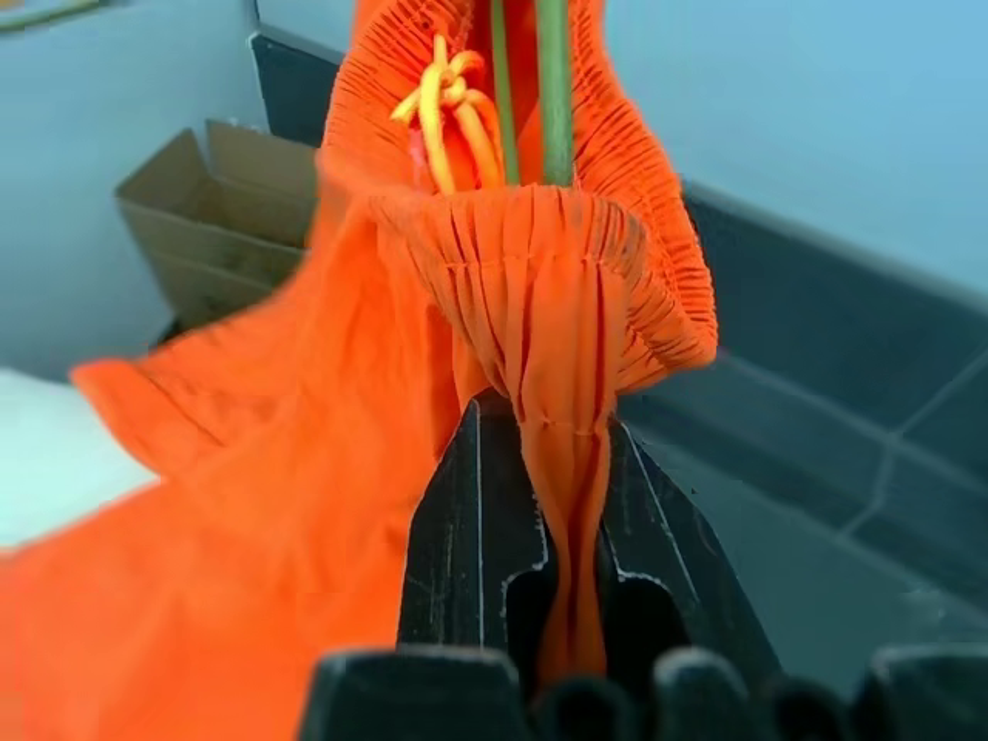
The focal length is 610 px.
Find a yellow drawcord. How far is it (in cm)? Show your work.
Position in the image: (443, 93)
Opposite edges: (401, 121), (494, 107)
Size in the image = sqrt((494 - 401)^2 + (121 - 107)^2) = 94 px
Actual size ≈ 2.0 cm
Depth = focal length * actual size / size in the image = 610 * 2.0 / 94 = 13.0 cm
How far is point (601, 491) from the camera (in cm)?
6.8
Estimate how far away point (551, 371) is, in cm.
7.1
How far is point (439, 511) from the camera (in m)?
0.068
